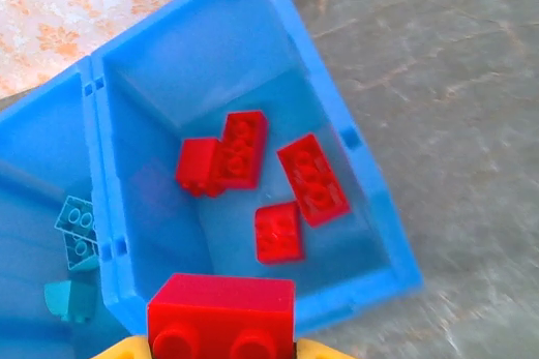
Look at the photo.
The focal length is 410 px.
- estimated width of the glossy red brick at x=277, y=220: 3 centimeters
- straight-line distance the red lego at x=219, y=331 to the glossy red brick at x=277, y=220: 22 centimeters
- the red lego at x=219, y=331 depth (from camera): 9 centimeters
